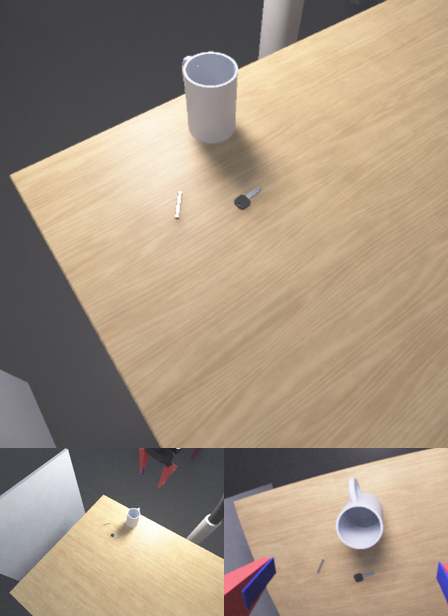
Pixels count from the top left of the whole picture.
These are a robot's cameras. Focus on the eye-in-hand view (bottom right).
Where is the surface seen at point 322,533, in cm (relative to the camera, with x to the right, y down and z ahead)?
(-2.8, 0.3, 47.9)

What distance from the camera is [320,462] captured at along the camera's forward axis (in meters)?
1.125

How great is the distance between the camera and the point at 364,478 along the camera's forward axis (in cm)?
42.4

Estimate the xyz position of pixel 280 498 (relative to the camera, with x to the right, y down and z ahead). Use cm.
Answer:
(-11.6, -6.6, 47.2)

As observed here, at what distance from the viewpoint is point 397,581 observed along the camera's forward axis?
0.484 metres

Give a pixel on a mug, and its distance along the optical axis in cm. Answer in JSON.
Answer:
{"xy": [360, 518], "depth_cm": 44.8}

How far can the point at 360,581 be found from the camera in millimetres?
500

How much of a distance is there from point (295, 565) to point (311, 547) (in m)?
0.062

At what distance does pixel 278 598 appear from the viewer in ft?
1.848

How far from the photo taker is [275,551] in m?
0.517

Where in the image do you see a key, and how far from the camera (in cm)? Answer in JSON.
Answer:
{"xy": [361, 577], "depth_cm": 49.1}

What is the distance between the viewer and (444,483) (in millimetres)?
397

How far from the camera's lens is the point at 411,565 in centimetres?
46.6
